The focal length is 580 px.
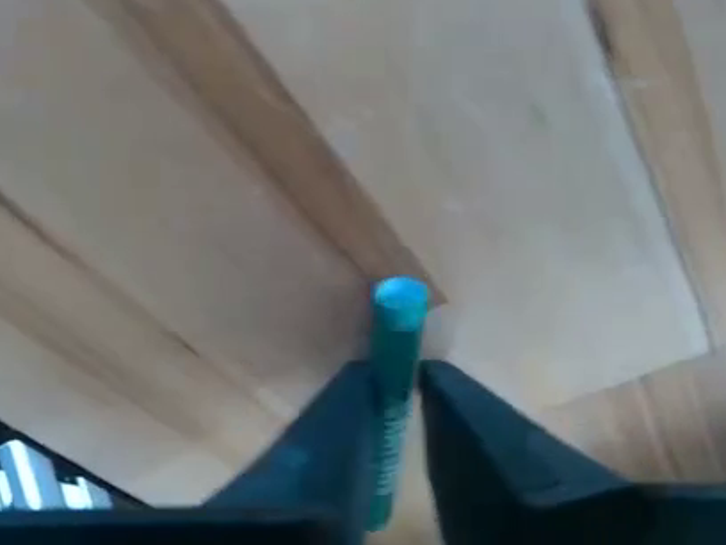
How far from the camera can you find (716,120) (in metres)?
0.071

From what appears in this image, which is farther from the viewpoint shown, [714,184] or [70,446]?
[70,446]

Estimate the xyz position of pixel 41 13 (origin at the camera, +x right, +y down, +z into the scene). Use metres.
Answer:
(-0.035, -0.028, 0.060)

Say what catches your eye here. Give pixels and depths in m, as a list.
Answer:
- green marker (392, 380): 0.099 m

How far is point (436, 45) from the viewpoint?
0.065 m

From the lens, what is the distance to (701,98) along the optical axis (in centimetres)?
6.9

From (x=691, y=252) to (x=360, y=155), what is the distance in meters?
0.050

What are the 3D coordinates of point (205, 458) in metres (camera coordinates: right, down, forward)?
(-0.032, 0.038, 0.115)

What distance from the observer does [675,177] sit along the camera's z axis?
76mm

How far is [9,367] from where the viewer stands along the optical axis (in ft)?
0.312

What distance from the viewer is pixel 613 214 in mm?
79

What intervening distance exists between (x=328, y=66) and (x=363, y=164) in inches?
0.51

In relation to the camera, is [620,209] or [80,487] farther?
[80,487]

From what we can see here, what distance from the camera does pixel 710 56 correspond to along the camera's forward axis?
6.7 centimetres

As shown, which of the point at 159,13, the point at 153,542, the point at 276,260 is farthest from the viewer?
the point at 276,260

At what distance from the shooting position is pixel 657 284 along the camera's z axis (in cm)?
8.8

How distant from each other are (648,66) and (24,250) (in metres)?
0.084

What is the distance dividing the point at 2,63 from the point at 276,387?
0.064m
